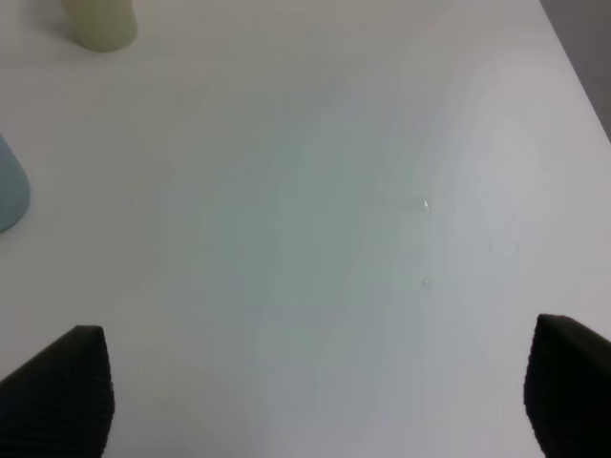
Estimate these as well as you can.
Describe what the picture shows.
A mostly empty whitish-grey surface is seen from above, with two black gripper fingers at the bottom corners, a pale olive-green object at the top left and a blue-grey object at the left edge.
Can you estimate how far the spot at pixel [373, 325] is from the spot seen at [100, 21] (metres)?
0.358 m
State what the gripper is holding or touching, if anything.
The gripper isn't holding anything.
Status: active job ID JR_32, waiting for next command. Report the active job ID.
The active job ID is JR_32.
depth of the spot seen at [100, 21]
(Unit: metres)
0.507 m
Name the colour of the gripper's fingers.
Black
